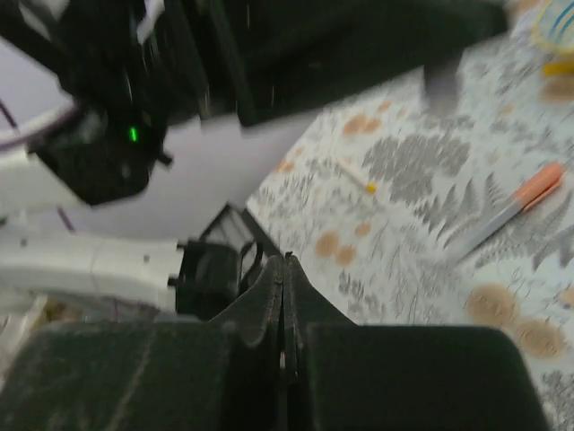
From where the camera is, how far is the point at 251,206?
2.179ft

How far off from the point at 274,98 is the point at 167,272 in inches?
11.18

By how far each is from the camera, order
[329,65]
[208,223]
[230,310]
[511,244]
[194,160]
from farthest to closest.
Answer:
1. [208,223]
2. [194,160]
3. [511,244]
4. [329,65]
5. [230,310]

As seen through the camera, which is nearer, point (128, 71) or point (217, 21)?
point (217, 21)

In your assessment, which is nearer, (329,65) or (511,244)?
(329,65)

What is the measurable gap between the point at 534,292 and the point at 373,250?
165mm

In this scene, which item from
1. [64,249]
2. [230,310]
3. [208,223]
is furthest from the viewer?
[208,223]

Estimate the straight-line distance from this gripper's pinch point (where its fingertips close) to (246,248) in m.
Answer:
0.339

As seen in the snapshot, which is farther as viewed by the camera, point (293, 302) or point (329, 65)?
point (329, 65)

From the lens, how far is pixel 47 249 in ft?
1.177

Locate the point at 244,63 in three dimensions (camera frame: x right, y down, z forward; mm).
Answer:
(-16, -58, 131)

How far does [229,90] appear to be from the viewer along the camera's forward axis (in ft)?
0.474

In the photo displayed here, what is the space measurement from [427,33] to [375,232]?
33.7cm

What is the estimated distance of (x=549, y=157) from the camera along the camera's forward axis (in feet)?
1.062

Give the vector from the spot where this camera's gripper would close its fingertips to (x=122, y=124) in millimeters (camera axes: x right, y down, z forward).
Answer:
(-100, -77, 66)

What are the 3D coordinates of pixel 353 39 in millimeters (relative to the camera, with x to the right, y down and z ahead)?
(21, -57, 111)

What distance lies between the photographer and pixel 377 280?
1.261ft

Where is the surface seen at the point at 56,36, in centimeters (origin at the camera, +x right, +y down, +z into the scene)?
(-11.7, -9.3, 17.7)

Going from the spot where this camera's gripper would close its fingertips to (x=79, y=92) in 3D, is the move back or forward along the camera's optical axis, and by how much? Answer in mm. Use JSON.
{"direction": "forward", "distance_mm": 52}

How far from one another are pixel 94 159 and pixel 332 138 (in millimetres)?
432

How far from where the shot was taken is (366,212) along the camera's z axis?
44.8 cm

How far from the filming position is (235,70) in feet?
0.436

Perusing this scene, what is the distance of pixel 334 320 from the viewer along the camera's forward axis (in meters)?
0.081

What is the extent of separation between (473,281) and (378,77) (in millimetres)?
265

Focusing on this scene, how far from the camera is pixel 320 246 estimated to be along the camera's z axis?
0.474 metres

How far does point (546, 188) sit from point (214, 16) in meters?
0.303

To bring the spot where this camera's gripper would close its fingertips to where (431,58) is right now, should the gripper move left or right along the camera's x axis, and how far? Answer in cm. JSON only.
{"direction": "right", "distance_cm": 4.2}
